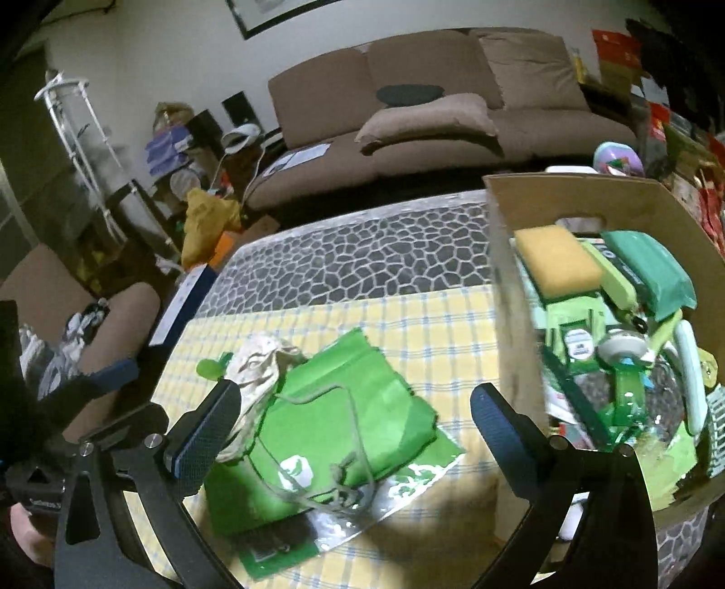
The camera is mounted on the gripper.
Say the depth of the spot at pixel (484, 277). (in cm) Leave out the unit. 37.7
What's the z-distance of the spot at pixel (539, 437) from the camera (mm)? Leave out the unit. 66
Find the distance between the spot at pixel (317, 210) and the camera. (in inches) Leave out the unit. 45.7
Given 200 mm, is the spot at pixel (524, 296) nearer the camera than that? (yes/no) yes
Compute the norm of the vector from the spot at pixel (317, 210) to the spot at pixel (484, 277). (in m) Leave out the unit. 0.930
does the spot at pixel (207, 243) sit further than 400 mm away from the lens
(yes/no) yes
